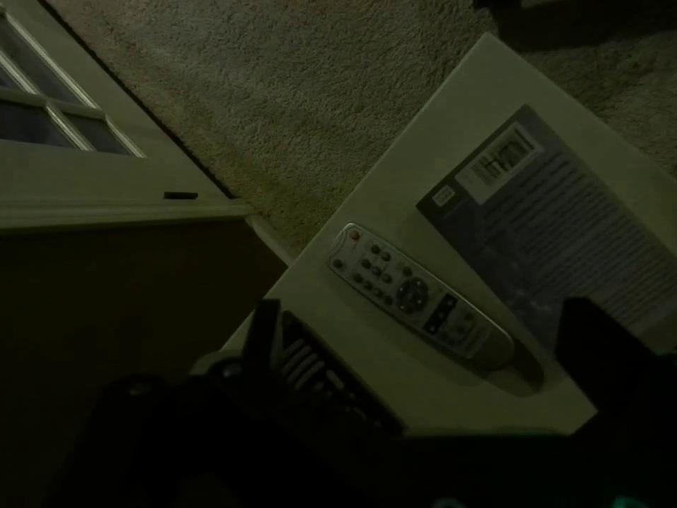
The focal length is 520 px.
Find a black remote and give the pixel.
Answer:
(323,374)

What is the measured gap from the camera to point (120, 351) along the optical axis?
23.99 inches

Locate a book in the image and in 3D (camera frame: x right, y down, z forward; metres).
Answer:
(562, 226), at (0.155, -0.019, 0.363)

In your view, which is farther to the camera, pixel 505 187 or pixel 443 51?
pixel 443 51

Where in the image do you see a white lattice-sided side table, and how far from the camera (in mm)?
[484, 85], 395 mm

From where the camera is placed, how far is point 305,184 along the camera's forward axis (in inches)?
48.42

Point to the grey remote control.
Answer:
(421, 295)

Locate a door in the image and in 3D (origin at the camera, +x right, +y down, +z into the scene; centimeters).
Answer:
(82, 170), at (-44.0, -14.4, 88.0)

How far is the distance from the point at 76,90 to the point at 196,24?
1.103 ft

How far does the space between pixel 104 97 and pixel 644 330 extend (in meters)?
1.250

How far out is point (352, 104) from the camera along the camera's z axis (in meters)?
1.178

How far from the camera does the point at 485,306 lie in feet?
1.301

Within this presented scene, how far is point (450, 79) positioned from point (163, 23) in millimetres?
1154

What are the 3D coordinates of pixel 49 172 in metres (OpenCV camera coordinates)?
(-0.452, -0.127, 0.796)

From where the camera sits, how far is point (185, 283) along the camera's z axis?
0.823 meters

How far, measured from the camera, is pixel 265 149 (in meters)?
1.256

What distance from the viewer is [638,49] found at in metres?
1.015

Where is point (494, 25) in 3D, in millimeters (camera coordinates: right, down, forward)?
(320, -470, 1074)

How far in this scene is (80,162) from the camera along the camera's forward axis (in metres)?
0.891

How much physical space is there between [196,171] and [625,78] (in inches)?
37.09

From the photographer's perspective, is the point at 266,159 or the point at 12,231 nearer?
the point at 12,231
